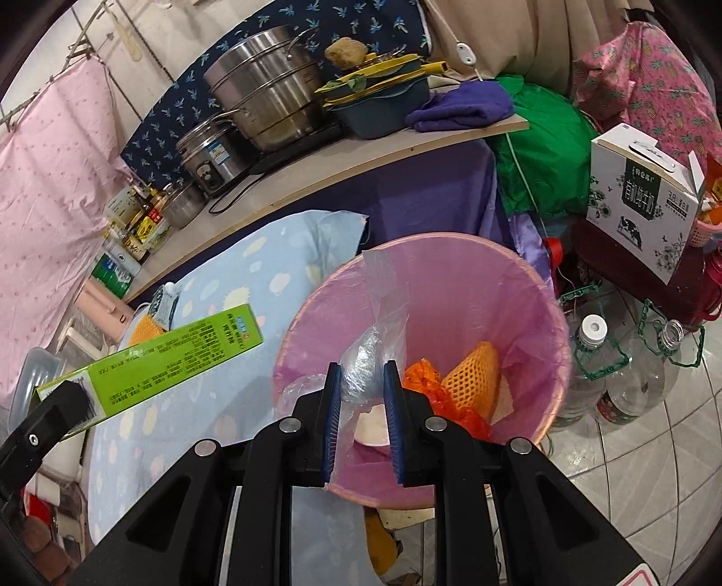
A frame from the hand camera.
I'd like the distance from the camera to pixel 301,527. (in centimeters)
That's 17.3 centimeters.
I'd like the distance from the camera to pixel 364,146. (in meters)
It's 0.497 meters away.
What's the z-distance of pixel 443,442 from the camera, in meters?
Maybe 0.069 meters.
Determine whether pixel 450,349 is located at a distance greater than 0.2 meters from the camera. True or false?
true
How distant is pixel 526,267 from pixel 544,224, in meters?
Approximately 0.526 meters.
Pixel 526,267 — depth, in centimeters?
Somewhere near 19.7 centimeters.
